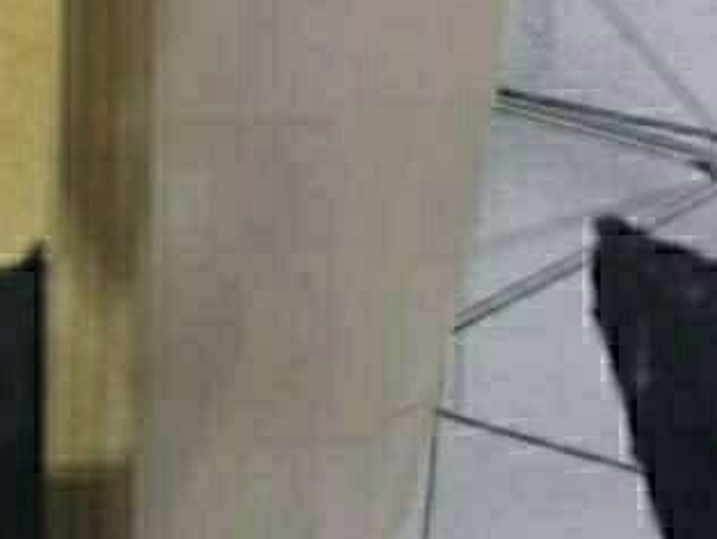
* **the surface at (3, 222) depth (centimeters):** 65.2
* **more remote of the surface at (556, 487) and the surface at (645, 161):** surface at (556, 487)
* **camera-to-surface at (430, 503) distance (centimeters):** 117.6
* **camera range to the surface at (576, 464) (centimeters):** 108.9
* **the surface at (512, 286) distance from lens (centimeters):** 103.9
* **distance from camera to the surface at (512, 355) (centimeters):** 106.1
